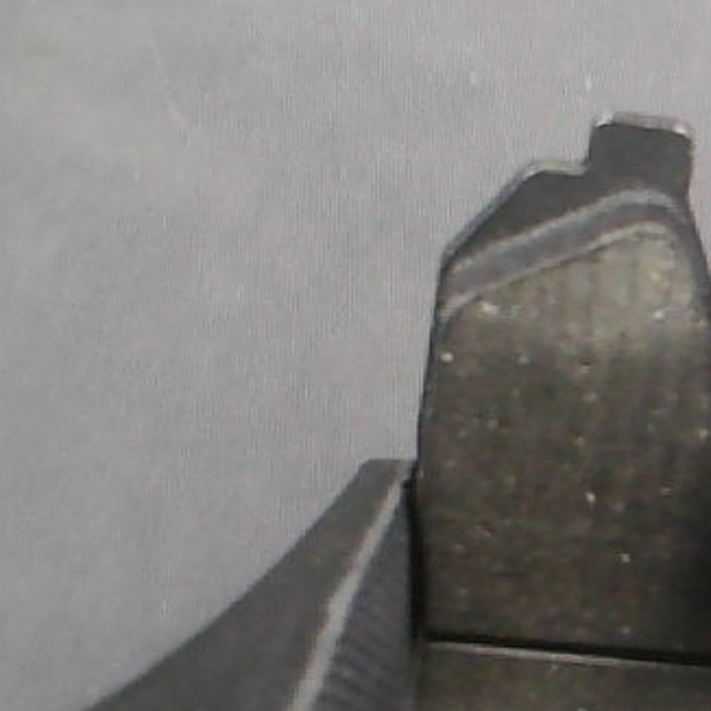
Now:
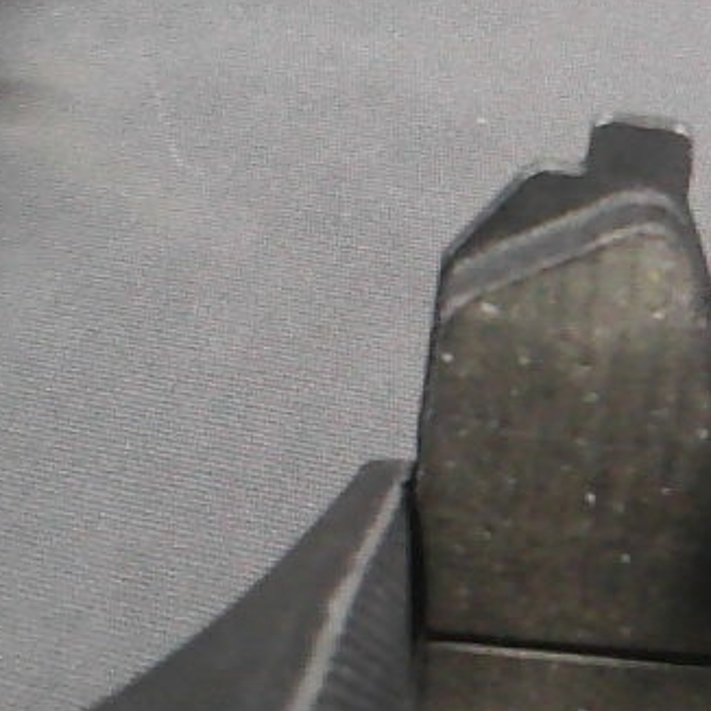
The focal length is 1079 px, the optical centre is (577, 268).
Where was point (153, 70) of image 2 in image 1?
[152, 36]
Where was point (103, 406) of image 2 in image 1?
[111, 355]
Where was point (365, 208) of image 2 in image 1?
[361, 164]
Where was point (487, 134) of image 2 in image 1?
[479, 92]
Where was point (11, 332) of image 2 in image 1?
[20, 286]
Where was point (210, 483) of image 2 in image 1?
[216, 424]
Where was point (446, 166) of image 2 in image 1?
[439, 123]
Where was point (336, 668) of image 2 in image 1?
on the gripper
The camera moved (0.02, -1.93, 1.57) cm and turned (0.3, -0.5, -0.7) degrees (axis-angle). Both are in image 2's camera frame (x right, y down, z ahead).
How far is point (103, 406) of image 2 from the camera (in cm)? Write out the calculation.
In image 1: (111, 355)
Lens distortion: small
Without the rotation = (111, 355) rotated by (-0.3, 0.5, 0.7) degrees = (121, 355)
Shift in y = 355 - 406 = -51 px
Pixels from centre = 355 - 268 = 87 px
Depth = (focal length * move down - pixels from centre * move ahead) / shift = (1079 * (-1.93) - 87 * 1.57) / (-51) = (-2082.47 - 136.59) / (-51) = -2219.06 / (-51) = 43.5 cm
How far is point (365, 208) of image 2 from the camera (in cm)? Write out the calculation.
In image 1: (361, 164)
Lens distortion: small
Without the rotation = (361, 164) rotated by (-0.3, 0.5, 0.7) degrees = (372, 167)
Shift in y = 167 - 208 = -41 px
Pixels from centre = 167 - 268 = -101 px
Depth = (focal length * move down - pixels from centre * move ahead) / shift = (1079 * (-1.93) - (-101) * 1.57) / (-41) = (-2082.47 - (-158.57)) / (-41) = -1923.9 / (-41) = 46.9 cm
